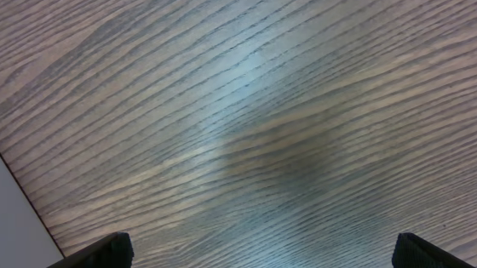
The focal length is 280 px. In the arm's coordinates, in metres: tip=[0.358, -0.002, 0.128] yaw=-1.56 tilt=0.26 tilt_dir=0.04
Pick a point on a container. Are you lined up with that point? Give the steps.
Container: at (13, 218)
Spot straight below the gripper: (260, 163)
Offset right in the image ≈ -0.198 m
Offset up in the image ≈ -0.044 m
Image right, in the arm's axes = (cos(yaw), sin(yaw)) = (cos(-1.56), sin(-1.56)) = (0.011, -1.000)
Image up, in the arm's axes = (-sin(yaw), cos(yaw)) = (1.000, 0.011)
Move = offset right · image right + offset up · image up = -0.198 · (0.011, -1.000) + (-0.044) · (1.000, 0.011) = (-0.046, 0.198) m
Goal = tip + move = (0.358, -0.002) + (-0.046, 0.198) = (0.312, 0.196) m
Length of the move = √((-0.046)² + 0.198²) = 0.203 m
Lined up (within 0.02 m)? 0.203 ≥ 0.02, so no
